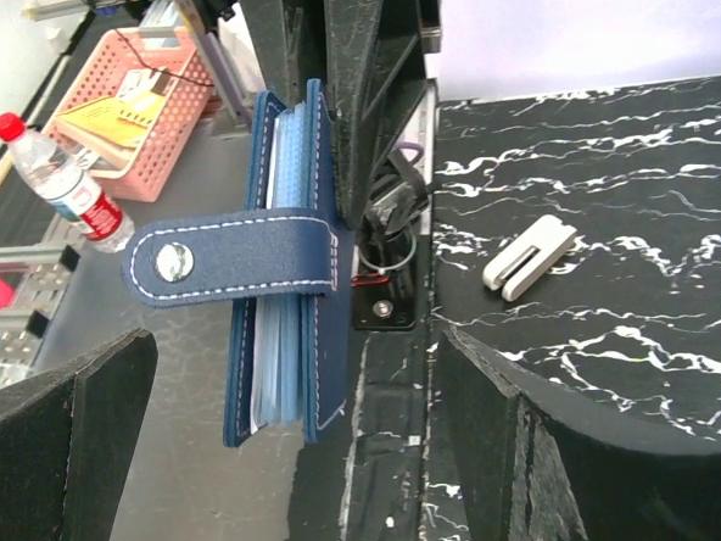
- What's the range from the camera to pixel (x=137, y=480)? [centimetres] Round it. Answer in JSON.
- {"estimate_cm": 53}
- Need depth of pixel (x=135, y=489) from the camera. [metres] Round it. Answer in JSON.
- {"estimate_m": 0.52}
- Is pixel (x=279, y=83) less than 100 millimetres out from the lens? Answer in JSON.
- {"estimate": false}
